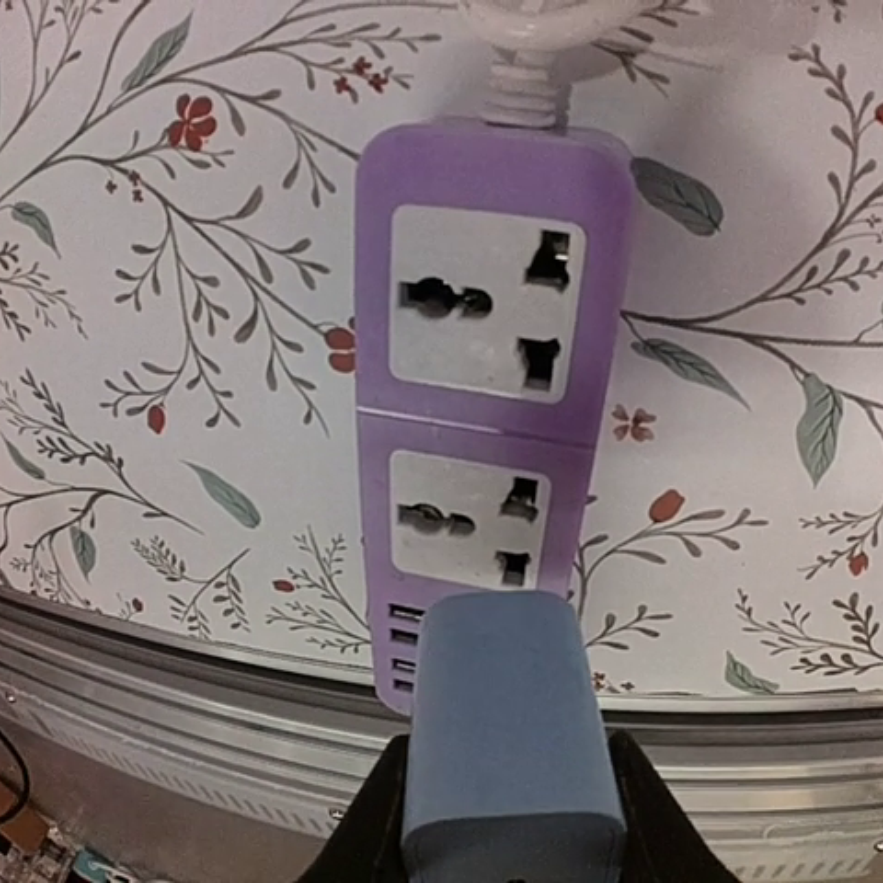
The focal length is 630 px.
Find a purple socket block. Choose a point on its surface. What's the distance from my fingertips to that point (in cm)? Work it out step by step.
Where the fingertips would meet: at (512, 761), depth ≈ 9.3 cm
Purple socket block: at (458, 164), depth ≈ 9.7 cm
Forward = object depth − fingertip depth = 9.7 − 9.3 = 0.4 cm
Right of the fingertips ≈ -0.9 cm
Down from the fingertips ≈ -9.8 cm
Straight-line distance = √(forward² + right² + down²) = √(0.4² + (-0.9)² + (-9.8)²) = 9.8 cm
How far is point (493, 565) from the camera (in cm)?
13.8
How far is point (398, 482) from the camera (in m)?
0.132
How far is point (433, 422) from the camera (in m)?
0.123
